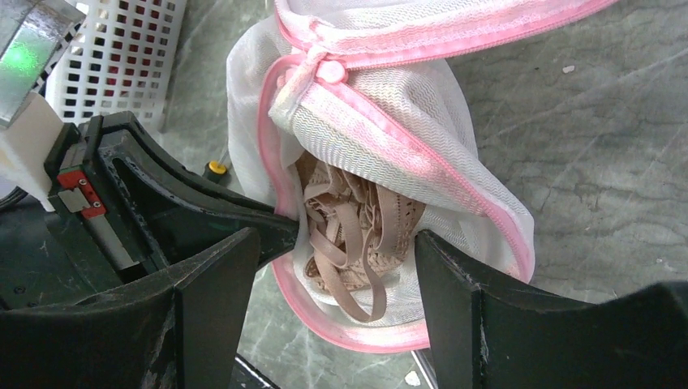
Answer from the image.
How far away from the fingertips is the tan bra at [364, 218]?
23 mm
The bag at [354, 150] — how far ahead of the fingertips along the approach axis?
14 mm
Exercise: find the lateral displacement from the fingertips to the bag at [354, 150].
7 mm to the right
